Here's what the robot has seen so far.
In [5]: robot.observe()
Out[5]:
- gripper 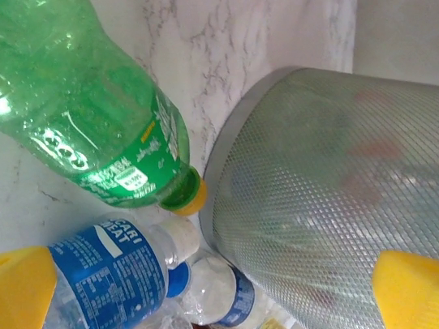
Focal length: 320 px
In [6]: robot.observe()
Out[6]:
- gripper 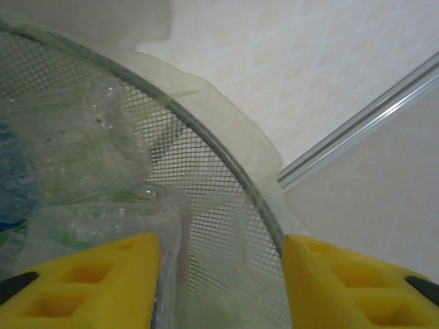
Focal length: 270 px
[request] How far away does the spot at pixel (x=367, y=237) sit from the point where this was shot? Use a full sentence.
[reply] Relative to the camera, the spot at pixel (x=367, y=237) sits at a depth of 0.56 metres.
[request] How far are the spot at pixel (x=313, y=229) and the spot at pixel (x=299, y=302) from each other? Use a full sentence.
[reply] A straight line from the spot at pixel (x=313, y=229) to the spot at pixel (x=299, y=302) would be 0.61 metres long.
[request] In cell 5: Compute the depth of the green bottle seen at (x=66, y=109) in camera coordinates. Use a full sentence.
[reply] From the lens, the green bottle seen at (x=66, y=109) is about 0.11 metres away.
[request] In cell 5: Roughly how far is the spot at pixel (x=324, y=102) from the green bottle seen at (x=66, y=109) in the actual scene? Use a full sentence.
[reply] The vector from the spot at pixel (x=324, y=102) to the green bottle seen at (x=66, y=109) has a length of 0.18 metres.
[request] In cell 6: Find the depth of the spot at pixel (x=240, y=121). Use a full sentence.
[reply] The depth of the spot at pixel (x=240, y=121) is 0.19 metres.
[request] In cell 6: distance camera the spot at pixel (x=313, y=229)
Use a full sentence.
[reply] The scene depth at the spot at pixel (x=313, y=229) is 0.64 metres.
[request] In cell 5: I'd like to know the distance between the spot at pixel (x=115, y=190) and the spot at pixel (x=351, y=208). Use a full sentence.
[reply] The segment joining the spot at pixel (x=115, y=190) and the spot at pixel (x=351, y=208) has a length of 0.13 metres.
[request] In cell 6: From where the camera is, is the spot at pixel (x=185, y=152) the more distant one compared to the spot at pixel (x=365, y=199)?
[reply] No.
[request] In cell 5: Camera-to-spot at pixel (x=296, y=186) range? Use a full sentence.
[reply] The camera's distance to the spot at pixel (x=296, y=186) comes out to 0.21 metres.
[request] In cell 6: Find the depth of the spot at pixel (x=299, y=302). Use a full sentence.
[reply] The z-distance from the camera to the spot at pixel (x=299, y=302) is 0.08 metres.
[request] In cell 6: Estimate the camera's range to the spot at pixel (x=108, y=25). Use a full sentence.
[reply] The spot at pixel (x=108, y=25) sits 0.21 metres from the camera.
